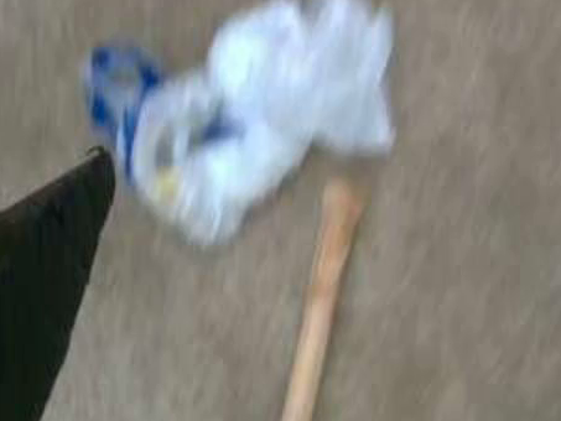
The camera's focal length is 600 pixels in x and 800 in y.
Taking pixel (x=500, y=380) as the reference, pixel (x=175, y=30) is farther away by 3 inches.
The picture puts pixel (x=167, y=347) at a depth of 13 inches.
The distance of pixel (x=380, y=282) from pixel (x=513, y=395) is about 3 inches.
